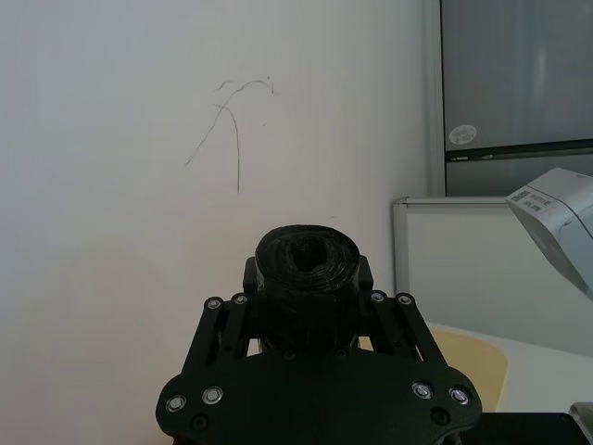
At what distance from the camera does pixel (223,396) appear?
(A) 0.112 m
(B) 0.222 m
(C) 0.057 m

(A) 0.112 m

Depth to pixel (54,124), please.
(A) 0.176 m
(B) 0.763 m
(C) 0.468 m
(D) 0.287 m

(D) 0.287 m

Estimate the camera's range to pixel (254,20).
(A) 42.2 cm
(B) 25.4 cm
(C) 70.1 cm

(A) 42.2 cm

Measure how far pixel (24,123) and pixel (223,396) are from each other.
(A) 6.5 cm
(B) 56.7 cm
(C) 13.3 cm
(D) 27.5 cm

(D) 27.5 cm

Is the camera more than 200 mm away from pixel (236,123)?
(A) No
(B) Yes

(B) Yes

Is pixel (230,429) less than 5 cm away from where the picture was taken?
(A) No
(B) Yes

(A) No

